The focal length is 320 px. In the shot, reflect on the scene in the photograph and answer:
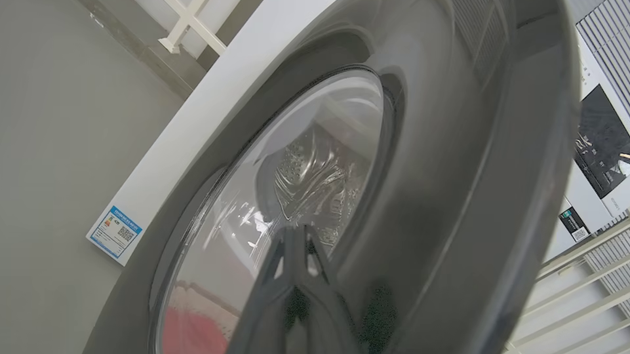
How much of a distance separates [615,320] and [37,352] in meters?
2.137

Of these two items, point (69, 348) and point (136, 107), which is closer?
point (69, 348)

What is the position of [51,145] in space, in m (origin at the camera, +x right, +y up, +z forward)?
(-0.588, 0.070, 0.673)

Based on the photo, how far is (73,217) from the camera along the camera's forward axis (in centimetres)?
60.9

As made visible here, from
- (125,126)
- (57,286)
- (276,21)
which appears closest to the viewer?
(276,21)

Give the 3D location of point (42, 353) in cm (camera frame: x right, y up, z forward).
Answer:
(-40.2, -26.1, 43.7)

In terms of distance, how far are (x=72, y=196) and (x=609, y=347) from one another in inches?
90.39

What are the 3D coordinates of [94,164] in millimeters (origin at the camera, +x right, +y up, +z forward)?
(-519, 28, 720)

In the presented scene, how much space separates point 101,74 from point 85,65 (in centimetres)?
5.0

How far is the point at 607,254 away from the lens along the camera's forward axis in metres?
1.349

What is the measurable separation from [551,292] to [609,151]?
131.5 cm

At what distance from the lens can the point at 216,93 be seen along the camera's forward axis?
45.2 cm

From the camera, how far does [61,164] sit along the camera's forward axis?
664 millimetres

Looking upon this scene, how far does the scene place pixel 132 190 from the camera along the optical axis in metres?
0.528

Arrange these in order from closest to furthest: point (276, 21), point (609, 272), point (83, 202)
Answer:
point (276, 21) < point (83, 202) < point (609, 272)

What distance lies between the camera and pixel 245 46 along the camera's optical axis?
1.389 ft

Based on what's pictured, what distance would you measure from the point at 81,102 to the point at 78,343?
635mm

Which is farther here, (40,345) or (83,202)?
(83,202)

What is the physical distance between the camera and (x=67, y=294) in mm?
515

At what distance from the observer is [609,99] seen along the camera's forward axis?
0.436m

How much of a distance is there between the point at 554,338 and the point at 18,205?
6.835 feet

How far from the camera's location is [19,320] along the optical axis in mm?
441

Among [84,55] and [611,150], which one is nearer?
[611,150]
